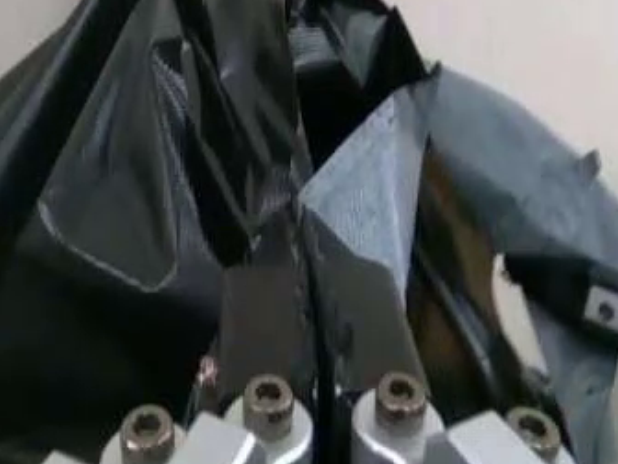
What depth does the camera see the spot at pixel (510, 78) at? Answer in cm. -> approximately 50.3 cm
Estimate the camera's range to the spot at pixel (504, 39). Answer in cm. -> approximately 48.9 cm
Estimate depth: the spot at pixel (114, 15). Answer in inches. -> approximately 11.9 in
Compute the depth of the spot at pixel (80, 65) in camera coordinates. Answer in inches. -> approximately 11.7 in
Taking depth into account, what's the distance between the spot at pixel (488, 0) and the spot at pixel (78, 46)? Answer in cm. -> approximately 31.2 cm
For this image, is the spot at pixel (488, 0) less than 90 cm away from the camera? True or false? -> true
